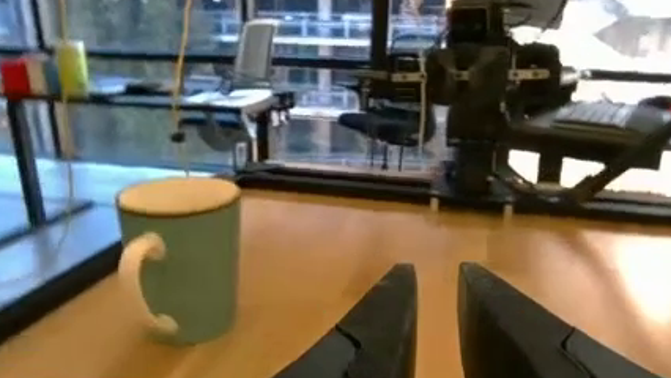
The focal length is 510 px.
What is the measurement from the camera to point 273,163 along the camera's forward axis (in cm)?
91.1

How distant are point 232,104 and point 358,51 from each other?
147.3 cm

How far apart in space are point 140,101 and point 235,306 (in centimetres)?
189.2

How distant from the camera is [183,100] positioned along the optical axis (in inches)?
86.38

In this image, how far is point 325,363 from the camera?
0.208 ft

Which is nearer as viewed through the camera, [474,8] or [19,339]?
[19,339]

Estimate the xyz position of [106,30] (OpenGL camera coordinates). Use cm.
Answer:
(-159.1, 110.5, -369.5)

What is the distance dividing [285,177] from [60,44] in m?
1.867

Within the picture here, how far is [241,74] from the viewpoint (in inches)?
119.69

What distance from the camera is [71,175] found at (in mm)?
3758

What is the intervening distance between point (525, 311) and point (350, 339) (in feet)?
0.093

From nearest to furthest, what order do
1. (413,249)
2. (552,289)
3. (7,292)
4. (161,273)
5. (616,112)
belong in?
(161,273)
(552,289)
(413,249)
(616,112)
(7,292)

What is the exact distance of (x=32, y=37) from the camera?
12.701 feet

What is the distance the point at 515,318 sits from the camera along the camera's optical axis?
7.4 centimetres

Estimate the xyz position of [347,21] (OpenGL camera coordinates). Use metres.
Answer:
(0.083, 1.101, -3.362)

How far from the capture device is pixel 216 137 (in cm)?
304.6

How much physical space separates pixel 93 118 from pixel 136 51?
1.975 ft

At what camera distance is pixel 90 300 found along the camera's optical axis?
495mm

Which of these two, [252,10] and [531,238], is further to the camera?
[252,10]

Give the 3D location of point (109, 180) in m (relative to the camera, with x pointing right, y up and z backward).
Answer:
(-1.570, 0.059, -3.689)

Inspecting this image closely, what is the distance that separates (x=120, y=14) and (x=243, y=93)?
5.897 feet

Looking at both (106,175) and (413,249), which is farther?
(106,175)

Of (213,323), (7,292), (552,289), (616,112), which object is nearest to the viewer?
(213,323)
